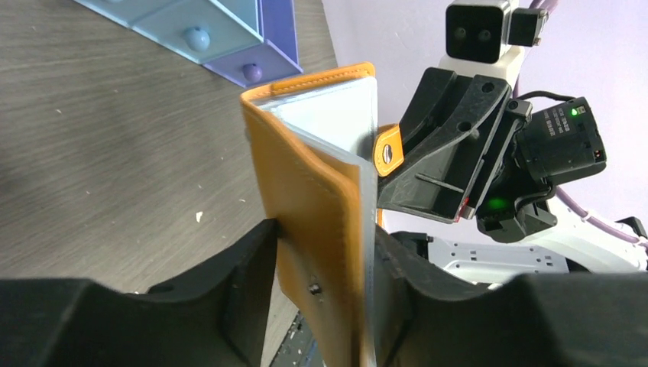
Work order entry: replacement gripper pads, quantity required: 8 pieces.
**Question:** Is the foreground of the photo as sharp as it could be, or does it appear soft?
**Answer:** The black fingers in the foreground appear soft and out of focus.

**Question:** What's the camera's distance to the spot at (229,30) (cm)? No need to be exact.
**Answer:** 27

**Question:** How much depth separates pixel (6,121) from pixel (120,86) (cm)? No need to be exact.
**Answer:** 6

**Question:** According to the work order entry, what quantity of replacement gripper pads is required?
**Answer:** The required quantity is 8 pieces.

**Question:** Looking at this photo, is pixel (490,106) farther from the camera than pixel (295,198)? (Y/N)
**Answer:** Y

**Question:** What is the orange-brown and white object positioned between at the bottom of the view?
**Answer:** Between the two black gripper fingers

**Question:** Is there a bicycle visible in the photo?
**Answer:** No, there is no bicycle visible in the photo.

